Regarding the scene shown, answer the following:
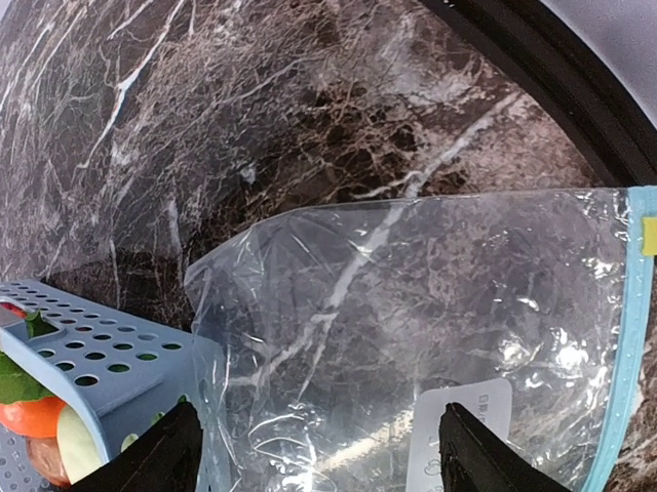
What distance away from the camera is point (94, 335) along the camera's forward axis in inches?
5.17

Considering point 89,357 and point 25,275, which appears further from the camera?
point 25,275

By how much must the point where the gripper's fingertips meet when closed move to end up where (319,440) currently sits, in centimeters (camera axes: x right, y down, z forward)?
(0.0, 3.8, 5.3)

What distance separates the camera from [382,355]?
0.13m

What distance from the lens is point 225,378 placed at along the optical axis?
0.523ft

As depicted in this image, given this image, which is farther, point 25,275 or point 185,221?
point 25,275

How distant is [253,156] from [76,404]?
0.12 m

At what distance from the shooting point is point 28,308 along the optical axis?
0.14m

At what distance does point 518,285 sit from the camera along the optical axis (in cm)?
11.5

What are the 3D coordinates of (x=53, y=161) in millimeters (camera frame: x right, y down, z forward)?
(-186, -60, 193)

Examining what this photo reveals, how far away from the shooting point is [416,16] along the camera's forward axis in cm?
11.6

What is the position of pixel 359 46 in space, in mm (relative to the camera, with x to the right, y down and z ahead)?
(16, -80, 125)

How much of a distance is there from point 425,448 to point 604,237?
0.11m

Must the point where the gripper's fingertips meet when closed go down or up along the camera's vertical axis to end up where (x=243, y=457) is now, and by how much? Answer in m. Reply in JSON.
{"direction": "down", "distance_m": 0.061}

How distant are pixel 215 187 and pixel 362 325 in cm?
8.7

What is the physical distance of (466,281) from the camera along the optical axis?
0.12m

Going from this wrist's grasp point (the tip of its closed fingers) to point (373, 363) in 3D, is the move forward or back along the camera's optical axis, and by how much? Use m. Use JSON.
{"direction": "forward", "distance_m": 0.042}

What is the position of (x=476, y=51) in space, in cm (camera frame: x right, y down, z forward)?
(6.0, -7.4, 11.1)

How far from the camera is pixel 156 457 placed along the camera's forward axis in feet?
0.21

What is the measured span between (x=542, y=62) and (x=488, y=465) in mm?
140

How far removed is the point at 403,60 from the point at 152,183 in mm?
131

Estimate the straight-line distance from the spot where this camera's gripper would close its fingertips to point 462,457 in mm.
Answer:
42

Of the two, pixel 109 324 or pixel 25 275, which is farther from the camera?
pixel 25 275

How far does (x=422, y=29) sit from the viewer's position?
0.12 meters

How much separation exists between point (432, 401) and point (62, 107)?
0.28 m
